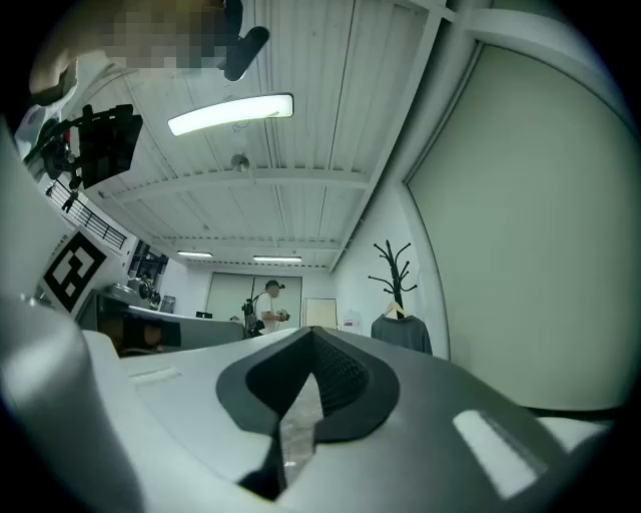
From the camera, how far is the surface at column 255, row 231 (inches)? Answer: About 127.0 inches
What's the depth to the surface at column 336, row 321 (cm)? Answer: About 422.5 centimetres
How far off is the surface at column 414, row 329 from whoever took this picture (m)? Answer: About 0.744 metres
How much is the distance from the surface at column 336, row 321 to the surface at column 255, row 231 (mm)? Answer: About 3299 millimetres
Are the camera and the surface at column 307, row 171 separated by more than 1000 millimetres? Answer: Yes
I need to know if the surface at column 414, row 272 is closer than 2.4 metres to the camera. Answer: Yes
